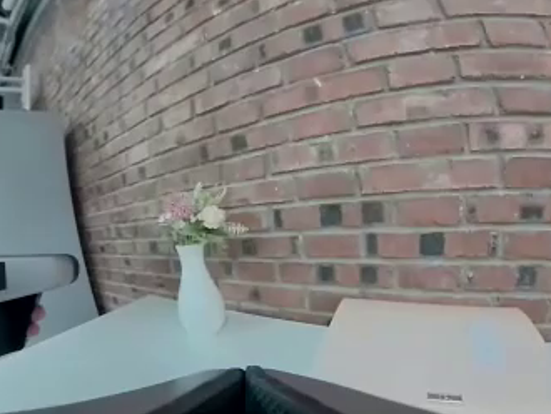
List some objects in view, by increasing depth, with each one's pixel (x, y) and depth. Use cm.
1. flower bouquet: [197, 217]; 47.3 cm
2. white vase: [201, 302]; 52.6 cm

